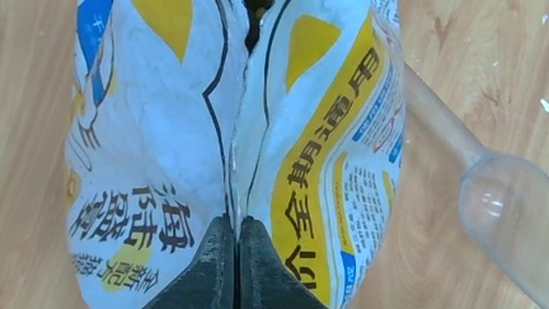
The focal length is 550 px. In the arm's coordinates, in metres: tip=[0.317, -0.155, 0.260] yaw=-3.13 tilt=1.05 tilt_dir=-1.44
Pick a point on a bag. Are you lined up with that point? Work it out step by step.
Bag: pixel (220, 129)
Going straight down, the gripper lands at: (306, 243)
Gap right in the image ≈ -0.004 m
Gap up in the image ≈ 0.026 m
Image right, in the arm's axes = (cos(yaw), sin(yaw)) = (cos(-3.13), sin(-3.13)) = (-1.000, -0.012)
Image up, in the arm's axes = (-sin(yaw), cos(yaw)) = (0.012, -1.000)
Move = gap right × image right + gap up × image up = -0.004 × (-1.000, -0.012) + 0.026 × (0.012, -1.000) = (0.004, -0.026) m
New position = tip + move = (0.317, -0.155) + (0.004, -0.026) = (0.321, -0.181) m
Distance to move = √(0.004² + (-0.026)²) = 0.026 m
Lined up (within 0.02 m)? 0.026 ≥ 0.02, so no
